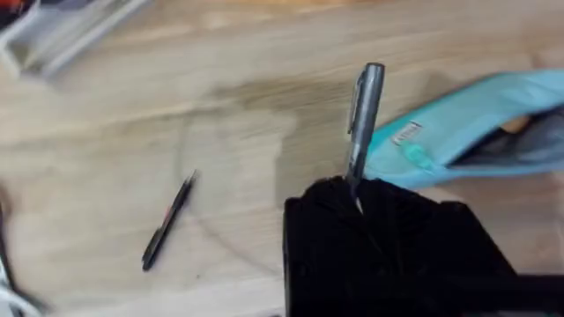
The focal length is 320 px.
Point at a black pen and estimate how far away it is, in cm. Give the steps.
Position in the image: (161, 233)
Edge pixels: (143, 269), (194, 172)
Apparent span = √((194 − 143)² + (269 − 172)²) = 110 px
Actual span ≈ 14.3 cm
Distance = focal length × actual span / apparent span = 320 × 14.3 / 110 = 41.6 cm
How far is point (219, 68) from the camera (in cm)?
39.9
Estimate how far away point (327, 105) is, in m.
0.402
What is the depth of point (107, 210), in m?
0.418
